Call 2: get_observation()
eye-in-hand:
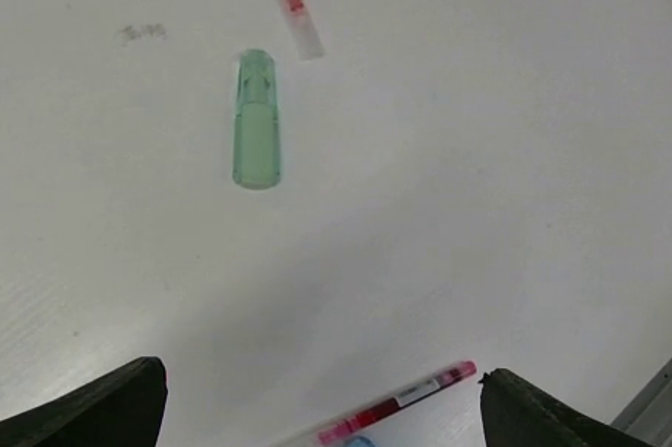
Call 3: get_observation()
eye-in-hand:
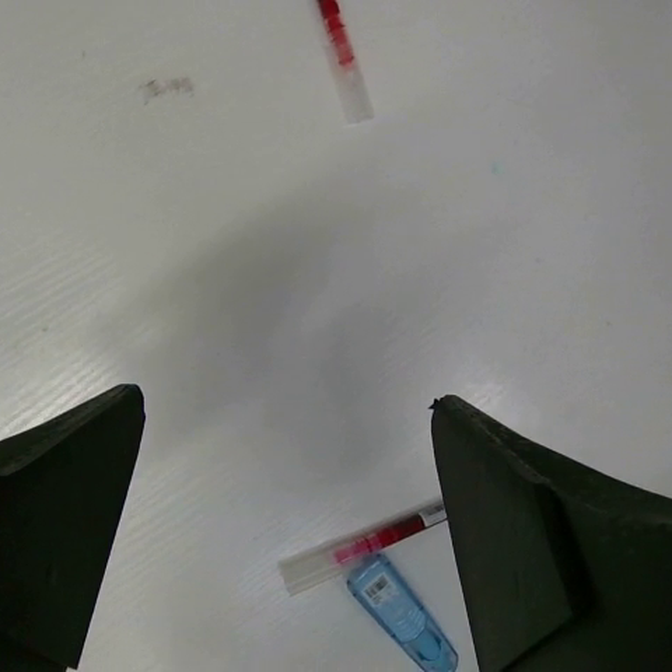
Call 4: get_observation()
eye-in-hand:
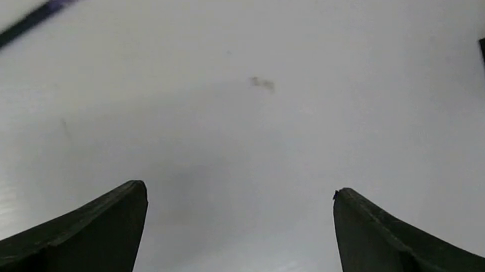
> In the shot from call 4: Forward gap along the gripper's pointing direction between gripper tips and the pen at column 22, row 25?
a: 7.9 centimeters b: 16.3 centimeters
b
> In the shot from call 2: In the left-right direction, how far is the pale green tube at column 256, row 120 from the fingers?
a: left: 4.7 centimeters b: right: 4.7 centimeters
a
